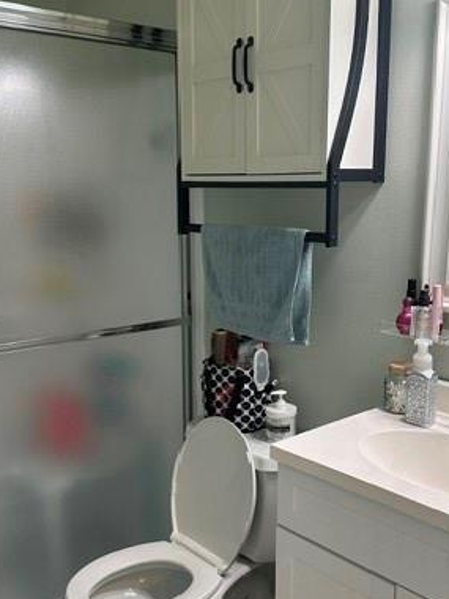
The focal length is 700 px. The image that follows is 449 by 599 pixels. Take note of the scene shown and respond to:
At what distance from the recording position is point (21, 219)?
2.08m

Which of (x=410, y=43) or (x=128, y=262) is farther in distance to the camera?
(x=128, y=262)

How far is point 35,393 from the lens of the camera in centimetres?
219

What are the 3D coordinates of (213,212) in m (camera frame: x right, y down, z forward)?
(-0.04, -0.30, 2.40)

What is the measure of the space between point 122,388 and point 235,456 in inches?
22.0

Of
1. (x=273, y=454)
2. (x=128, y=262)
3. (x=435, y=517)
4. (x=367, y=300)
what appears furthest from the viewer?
(x=128, y=262)

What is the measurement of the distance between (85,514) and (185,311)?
30.3 inches

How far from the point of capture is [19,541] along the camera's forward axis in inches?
87.0

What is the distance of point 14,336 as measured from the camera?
211 cm

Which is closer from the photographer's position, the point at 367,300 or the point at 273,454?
the point at 273,454

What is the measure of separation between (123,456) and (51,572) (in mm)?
435

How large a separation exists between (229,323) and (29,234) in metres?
0.65

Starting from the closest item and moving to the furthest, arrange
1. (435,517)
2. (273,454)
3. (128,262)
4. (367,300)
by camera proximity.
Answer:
1. (435,517)
2. (273,454)
3. (367,300)
4. (128,262)

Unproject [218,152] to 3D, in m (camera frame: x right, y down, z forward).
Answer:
(-0.02, -0.42, 2.02)

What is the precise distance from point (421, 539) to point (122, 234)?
141 cm

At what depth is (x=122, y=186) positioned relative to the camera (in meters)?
2.30

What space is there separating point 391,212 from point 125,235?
2.97ft

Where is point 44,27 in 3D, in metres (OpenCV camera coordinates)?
(-0.52, -0.78, 2.06)

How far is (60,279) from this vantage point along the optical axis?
2190mm

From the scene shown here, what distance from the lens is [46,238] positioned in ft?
7.03

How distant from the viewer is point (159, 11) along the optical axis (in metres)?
2.47

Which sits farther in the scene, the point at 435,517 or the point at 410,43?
the point at 410,43

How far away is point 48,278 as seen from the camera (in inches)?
85.2
